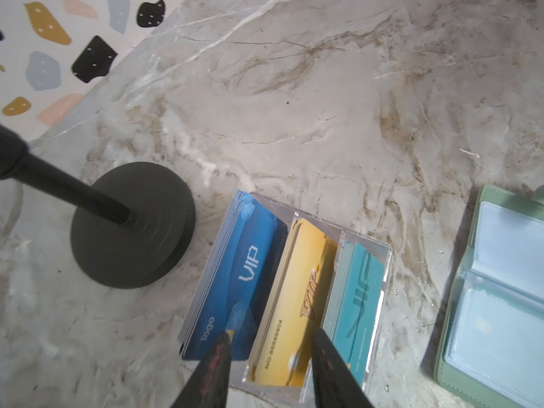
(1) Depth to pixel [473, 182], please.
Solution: Pixel [473, 182] sits about 20.8 cm away.
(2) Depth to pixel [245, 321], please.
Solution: Pixel [245, 321] sits about 14.0 cm away.
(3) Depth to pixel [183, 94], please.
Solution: Pixel [183, 94] sits about 27.1 cm away.
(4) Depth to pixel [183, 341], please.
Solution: Pixel [183, 341] sits about 11.4 cm away.
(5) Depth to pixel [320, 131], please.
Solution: Pixel [320, 131] sits about 24.0 cm away.
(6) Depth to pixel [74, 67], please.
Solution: Pixel [74, 67] sits about 28.6 cm away.
